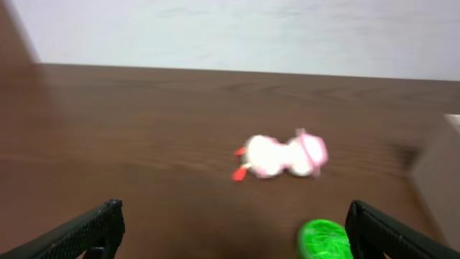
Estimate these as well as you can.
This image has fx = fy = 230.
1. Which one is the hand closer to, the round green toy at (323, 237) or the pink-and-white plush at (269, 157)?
round green toy
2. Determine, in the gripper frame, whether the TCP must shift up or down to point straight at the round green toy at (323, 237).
down
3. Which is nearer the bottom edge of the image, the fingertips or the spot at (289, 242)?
the spot at (289, 242)
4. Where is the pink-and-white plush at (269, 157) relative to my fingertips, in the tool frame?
4.8 cm to the right, then 9.2 cm down, then 18.4 cm forward
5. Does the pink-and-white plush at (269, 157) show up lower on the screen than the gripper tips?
no
